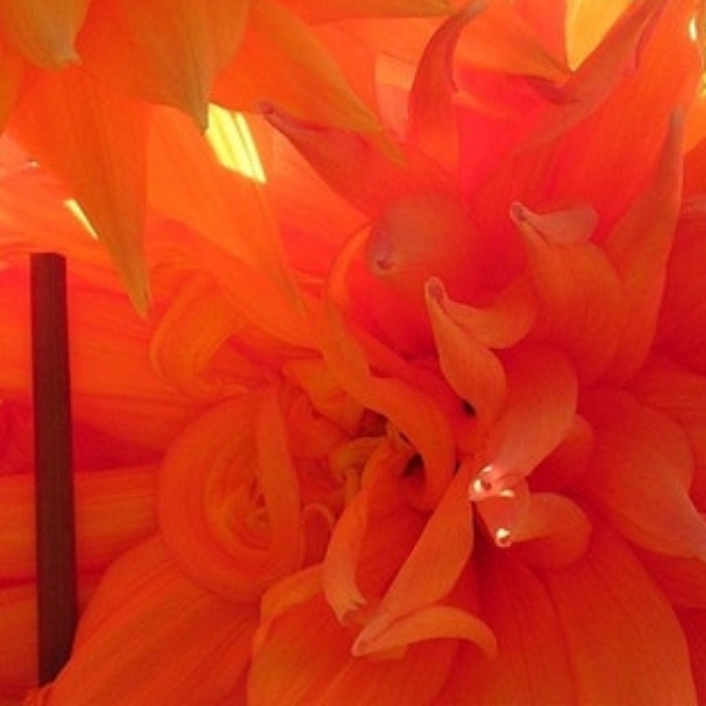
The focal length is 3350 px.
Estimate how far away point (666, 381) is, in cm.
70.8
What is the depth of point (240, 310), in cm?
72.1
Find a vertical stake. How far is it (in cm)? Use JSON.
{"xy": [53, 461], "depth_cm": 71.9}
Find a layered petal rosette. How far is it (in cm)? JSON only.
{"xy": [522, 383], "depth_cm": 69.8}
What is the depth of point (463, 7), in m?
0.683
